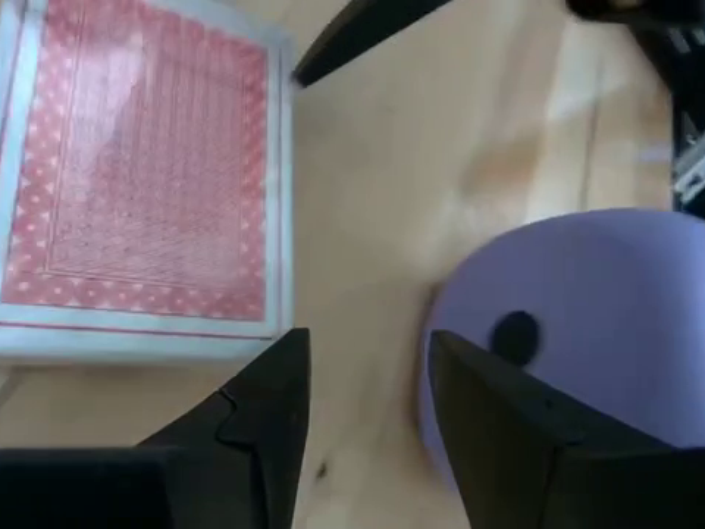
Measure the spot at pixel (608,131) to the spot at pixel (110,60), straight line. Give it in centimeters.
Looks like 29.6 cm.

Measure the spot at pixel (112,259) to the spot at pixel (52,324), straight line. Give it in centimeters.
Looks like 1.6 cm.

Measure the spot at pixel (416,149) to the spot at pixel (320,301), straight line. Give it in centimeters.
Looks like 7.9 cm.

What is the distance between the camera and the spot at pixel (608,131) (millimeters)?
Looks like 303 mm.

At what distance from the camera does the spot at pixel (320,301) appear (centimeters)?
14.1 cm or so.

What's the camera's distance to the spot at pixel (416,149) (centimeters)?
Around 18.5 cm.

